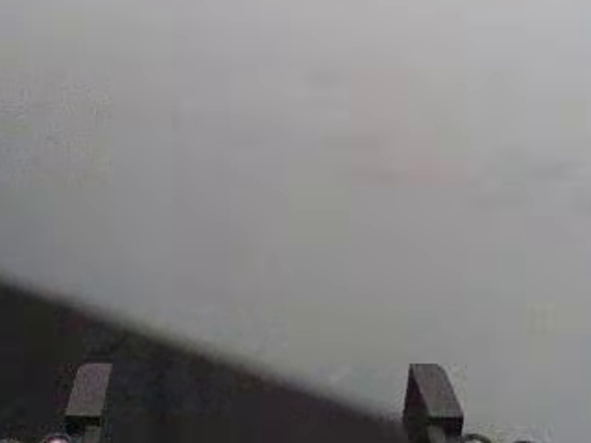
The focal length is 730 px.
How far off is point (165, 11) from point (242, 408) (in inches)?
10.53

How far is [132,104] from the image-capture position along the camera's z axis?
1.679 ft

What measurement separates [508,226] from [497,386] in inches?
4.06

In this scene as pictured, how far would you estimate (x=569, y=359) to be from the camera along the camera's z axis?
0.425 meters

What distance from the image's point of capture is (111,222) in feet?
1.849

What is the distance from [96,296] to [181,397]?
0.490 ft

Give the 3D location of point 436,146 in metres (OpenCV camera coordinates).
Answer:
(0.079, -0.043, 0.416)

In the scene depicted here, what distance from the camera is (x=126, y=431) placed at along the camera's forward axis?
1.522 feet

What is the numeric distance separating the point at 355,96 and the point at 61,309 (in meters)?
0.323

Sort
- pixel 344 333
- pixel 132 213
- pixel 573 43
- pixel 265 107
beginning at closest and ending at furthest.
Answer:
pixel 573 43
pixel 265 107
pixel 344 333
pixel 132 213

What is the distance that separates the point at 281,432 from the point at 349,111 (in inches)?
8.02

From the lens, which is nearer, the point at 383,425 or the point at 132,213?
the point at 383,425

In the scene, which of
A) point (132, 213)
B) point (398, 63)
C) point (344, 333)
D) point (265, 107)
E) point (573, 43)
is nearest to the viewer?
point (573, 43)

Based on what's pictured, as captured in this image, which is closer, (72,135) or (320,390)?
(320,390)

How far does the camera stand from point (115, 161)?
53.8 centimetres

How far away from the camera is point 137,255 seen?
56.2 centimetres

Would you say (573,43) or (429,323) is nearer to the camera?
(573,43)

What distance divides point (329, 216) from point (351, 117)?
6.9cm

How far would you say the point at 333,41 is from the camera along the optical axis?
1.383 feet

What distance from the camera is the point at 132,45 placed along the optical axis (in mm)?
493

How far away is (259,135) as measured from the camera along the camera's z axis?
18.47 inches

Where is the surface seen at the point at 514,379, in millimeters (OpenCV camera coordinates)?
(127, 91, 447)

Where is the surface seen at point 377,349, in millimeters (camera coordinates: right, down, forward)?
(52, 82, 485)
